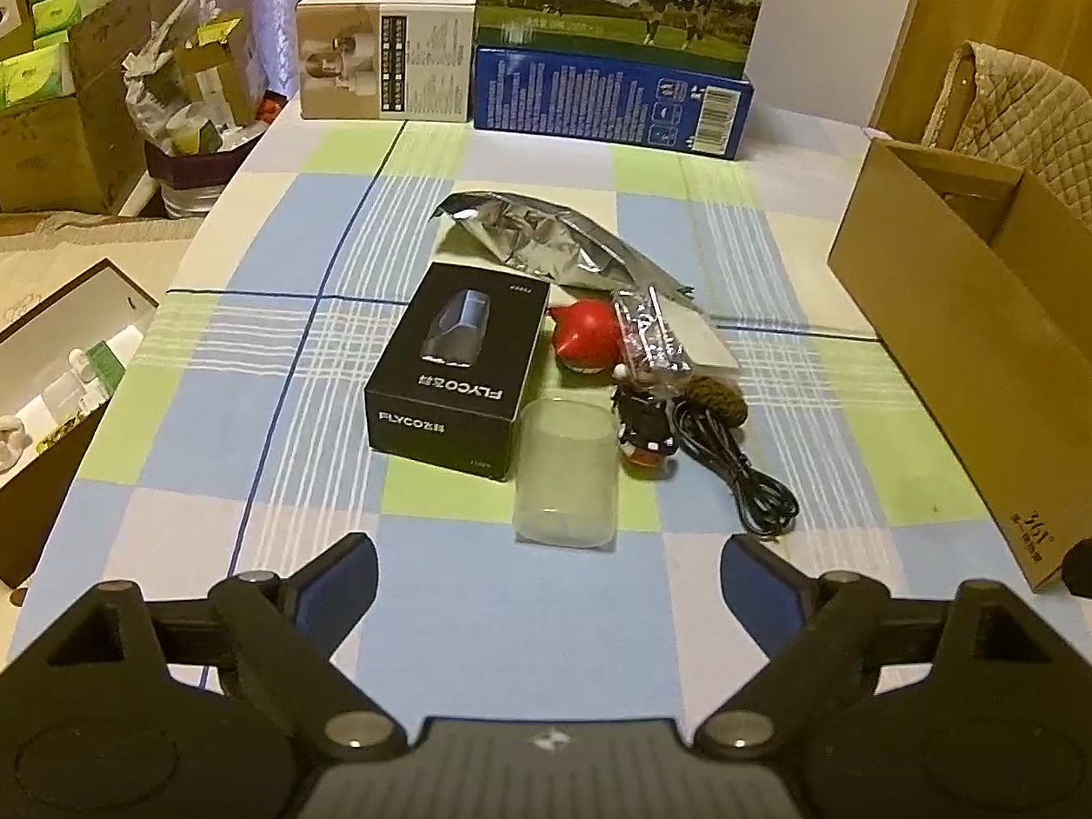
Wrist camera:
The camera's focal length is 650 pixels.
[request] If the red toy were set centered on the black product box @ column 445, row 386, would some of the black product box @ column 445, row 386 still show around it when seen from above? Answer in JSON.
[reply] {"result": "yes"}
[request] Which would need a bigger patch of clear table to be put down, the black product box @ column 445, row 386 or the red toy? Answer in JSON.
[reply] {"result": "the black product box"}
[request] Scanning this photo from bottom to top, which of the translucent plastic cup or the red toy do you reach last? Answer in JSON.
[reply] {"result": "the red toy"}
